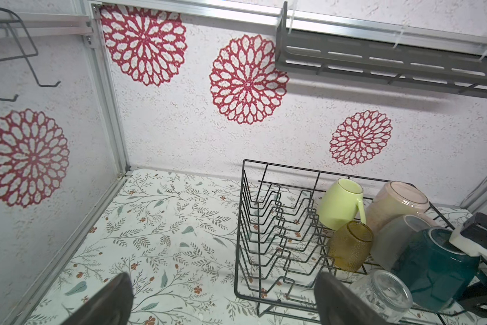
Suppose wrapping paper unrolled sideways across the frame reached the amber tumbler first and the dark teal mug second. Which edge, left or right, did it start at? left
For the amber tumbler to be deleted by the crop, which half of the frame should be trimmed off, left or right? right
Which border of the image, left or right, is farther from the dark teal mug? left
